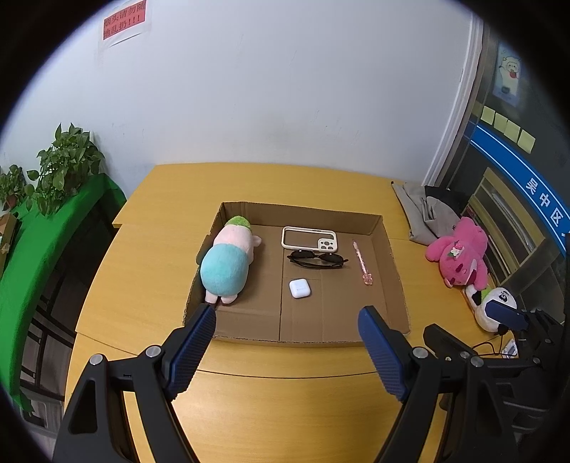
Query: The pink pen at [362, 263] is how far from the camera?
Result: I'd estimate 56.2 centimeters.
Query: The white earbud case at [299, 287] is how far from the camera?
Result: I'd estimate 48.9 centimeters.
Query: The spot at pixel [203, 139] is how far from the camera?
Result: I'd estimate 77.1 centimeters.
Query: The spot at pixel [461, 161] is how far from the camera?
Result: I'd estimate 74.3 centimeters.
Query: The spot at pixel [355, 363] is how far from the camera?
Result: I'd estimate 40.0 centimeters.
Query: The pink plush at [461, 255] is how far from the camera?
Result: I'd estimate 48.9 centimeters.
